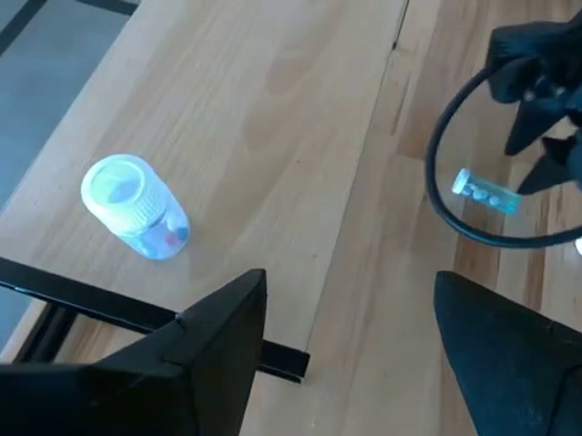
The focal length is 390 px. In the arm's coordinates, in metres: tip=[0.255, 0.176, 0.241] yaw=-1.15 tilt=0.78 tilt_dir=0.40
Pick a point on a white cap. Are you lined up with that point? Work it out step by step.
White cap: at (124, 193)
Spot straight below the gripper: (330, 366)
Offset right in the picture ≈ -0.094 m
Offset up in the picture ≈ 0.053 m
Picture right, in the arm's axes = (cos(yaw), sin(yaw)) = (cos(-1.15), sin(-1.15)) = (0.408, -0.913)
Picture up, in the arm's axes = (-sin(yaw), cos(yaw)) = (0.913, 0.408)
Move = offset right × picture right + offset up × picture up = -0.094 × (0.408, -0.913) + 0.053 × (0.913, 0.408) = (0.010, 0.107) m
New position = tip + move = (0.255, 0.176) + (0.010, 0.107) = (0.265, 0.283) m
Length of the move = √(0.010² + 0.107²) = 0.107 m
Lined up (within 0.02 m)? 0.107 ≥ 0.02, so no
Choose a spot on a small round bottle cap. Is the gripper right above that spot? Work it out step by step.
Small round bottle cap: at (463, 175)
Spot straight below the gripper: (330, 366)
Offset right in the picture ≈ 0.144 m
Offset up in the picture ≈ 0.191 m
Picture right, in the arm's axes = (cos(yaw), sin(yaw)) = (cos(-1.15), sin(-1.15)) = (0.408, -0.913)
Picture up, in the arm's axes = (-sin(yaw), cos(yaw)) = (0.913, 0.408)
Move = offset right × picture right + offset up × picture up = 0.144 × (0.408, -0.913) + 0.191 × (0.913, 0.408) = (0.233, -0.054) m
New position = tip + move = (0.255, 0.176) + (0.233, -0.054) = (0.488, 0.122) m
Length of the move = √(0.233² + (-0.054)²) = 0.239 m
Lined up (within 0.02 m)? 0.239 ≥ 0.02, so no
